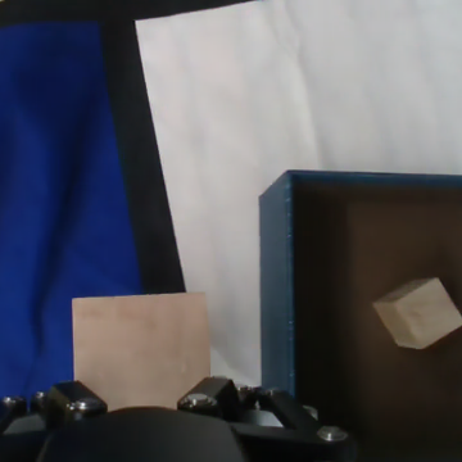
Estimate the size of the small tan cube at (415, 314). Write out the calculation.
True size: about 3.9 cm
Endpoints: (389, 331), (449, 295)
Apparent size = sqrt((449 - 389)^2 + (331 - 295)^2) = 70 px
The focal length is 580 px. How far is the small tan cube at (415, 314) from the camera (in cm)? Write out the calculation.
Distance from the camera = focal length * true size / apparent size = 580 * 3.9 / 70 = 32.3 cm
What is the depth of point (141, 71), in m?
0.379
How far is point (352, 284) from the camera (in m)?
0.361
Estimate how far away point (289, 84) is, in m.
0.380
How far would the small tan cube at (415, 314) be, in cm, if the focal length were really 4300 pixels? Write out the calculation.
Distance from the camera = focal length * true size / apparent size = 4300 * 3.9 / 70 = 239.6 cm
